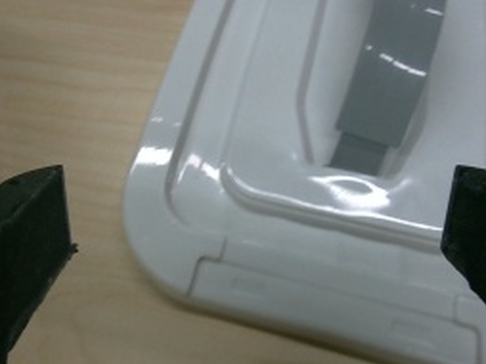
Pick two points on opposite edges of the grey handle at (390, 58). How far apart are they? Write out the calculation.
Real size ≈ 2.4 cm
Opposite edges: (360, 53), (429, 66)
Apparent size = √((429 - 360)² + (66 - 53)²) = 70 px
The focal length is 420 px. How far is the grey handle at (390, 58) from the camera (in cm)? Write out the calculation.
Distance = focal length × real size / apparent size = 420 × 2.4 / 70 = 14.4 cm
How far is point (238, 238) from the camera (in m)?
0.16
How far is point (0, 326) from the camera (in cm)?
6.4
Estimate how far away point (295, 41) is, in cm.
20.5
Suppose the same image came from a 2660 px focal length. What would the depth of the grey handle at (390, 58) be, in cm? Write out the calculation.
Distance = focal length × real size / apparent size = 2660 × 2.4 / 70 = 91.2 cm
